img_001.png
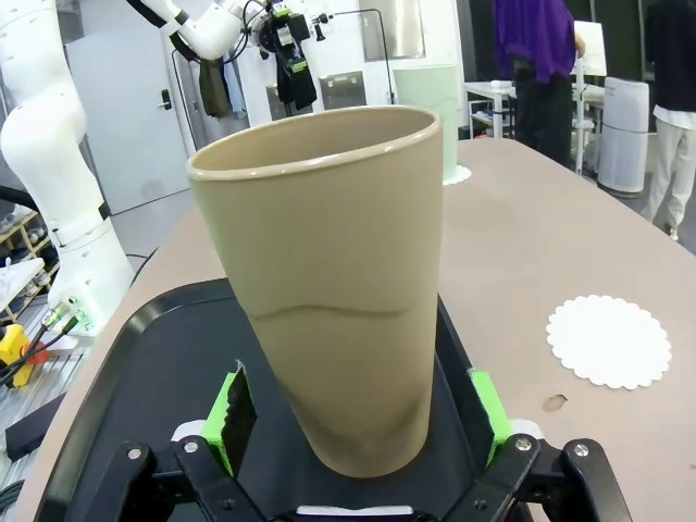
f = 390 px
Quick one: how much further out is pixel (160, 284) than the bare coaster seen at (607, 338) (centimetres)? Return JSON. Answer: {"value_cm": 15.4}
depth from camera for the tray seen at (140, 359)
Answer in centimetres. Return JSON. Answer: {"value_cm": 27.5}
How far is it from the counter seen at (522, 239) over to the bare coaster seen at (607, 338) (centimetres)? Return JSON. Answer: {"value_cm": 15.2}
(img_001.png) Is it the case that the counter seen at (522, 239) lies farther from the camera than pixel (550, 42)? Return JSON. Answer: {"value": false}
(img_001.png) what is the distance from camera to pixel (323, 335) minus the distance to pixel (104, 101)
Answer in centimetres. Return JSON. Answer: {"value_cm": -296.2}
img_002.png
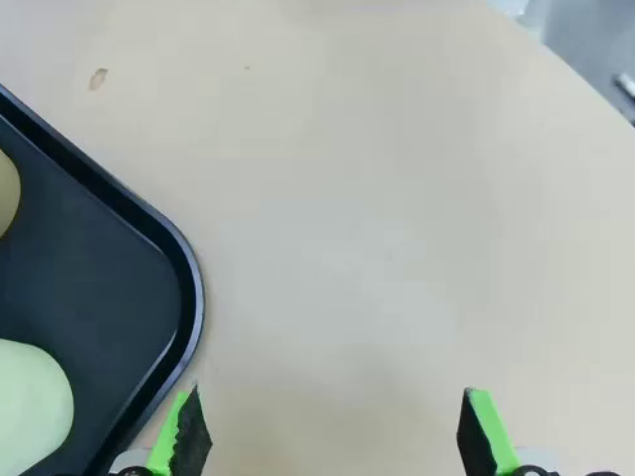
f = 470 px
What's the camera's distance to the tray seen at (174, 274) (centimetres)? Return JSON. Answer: {"value_cm": 24.2}
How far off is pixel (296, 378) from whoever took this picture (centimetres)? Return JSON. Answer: {"value_cm": 24.0}
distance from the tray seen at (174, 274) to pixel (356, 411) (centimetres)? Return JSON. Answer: {"value_cm": 12.2}
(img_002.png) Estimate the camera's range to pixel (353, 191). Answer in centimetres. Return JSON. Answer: {"value_cm": 26.7}
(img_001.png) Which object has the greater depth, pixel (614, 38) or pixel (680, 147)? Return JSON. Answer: {"value": "pixel (614, 38)"}
